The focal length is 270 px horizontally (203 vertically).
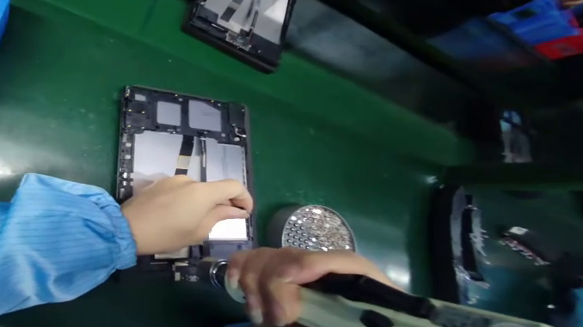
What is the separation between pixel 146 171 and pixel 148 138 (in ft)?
0.145

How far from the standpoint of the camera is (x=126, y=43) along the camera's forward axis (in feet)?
0.853

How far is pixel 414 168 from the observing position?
645 millimetres

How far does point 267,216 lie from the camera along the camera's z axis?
1.232 feet

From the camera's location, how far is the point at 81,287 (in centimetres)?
13.7

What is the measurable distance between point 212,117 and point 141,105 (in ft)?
0.289

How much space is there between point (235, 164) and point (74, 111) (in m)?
0.188

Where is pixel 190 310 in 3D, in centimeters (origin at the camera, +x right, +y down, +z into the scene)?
(-7.7, 18.2, 25.9)

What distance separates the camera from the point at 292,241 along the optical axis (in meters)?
0.377

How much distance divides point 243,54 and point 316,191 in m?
0.255

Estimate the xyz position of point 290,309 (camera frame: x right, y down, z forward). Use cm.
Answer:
(0.0, 10.2, 17.7)

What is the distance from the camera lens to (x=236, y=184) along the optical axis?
0.232 meters

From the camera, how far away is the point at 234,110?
1.108 feet

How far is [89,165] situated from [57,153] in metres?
0.034

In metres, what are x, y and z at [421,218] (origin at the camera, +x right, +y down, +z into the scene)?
(0.168, 0.111, 0.628)

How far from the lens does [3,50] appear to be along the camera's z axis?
6.02 inches

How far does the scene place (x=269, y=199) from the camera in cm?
38.2
